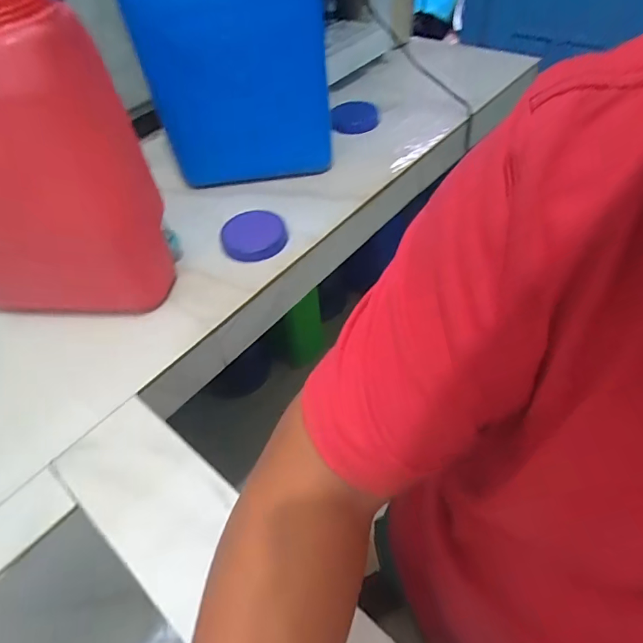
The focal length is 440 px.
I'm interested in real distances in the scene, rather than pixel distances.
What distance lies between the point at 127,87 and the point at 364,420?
1031 millimetres

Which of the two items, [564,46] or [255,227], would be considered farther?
[564,46]

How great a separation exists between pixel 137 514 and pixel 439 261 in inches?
18.26

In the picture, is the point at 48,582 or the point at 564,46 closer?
the point at 48,582

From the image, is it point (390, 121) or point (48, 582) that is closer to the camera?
point (48, 582)

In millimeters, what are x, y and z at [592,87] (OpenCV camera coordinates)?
(104, -90, 170)

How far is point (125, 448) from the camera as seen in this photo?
0.565 m

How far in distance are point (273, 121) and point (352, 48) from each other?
277 millimetres

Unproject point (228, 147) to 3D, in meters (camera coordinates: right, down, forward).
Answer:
(-0.264, -0.494, 1.258)

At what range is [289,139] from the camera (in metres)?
1.357

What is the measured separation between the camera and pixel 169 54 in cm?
86.2

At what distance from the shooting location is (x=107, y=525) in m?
0.497

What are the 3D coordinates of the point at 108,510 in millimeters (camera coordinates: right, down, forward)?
(-247, 218, 512)

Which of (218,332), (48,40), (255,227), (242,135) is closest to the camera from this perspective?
(48,40)

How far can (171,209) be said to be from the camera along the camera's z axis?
91.0 centimetres

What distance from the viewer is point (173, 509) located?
19.71 inches

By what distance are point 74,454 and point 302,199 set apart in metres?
0.585

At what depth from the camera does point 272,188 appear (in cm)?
88.7

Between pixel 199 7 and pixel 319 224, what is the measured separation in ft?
1.295

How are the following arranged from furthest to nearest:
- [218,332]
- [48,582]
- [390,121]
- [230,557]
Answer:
1. [390,121]
2. [218,332]
3. [48,582]
4. [230,557]

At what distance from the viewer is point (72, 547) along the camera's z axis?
0.528 meters

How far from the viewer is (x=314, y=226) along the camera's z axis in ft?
2.701

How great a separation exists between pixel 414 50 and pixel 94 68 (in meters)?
1.087
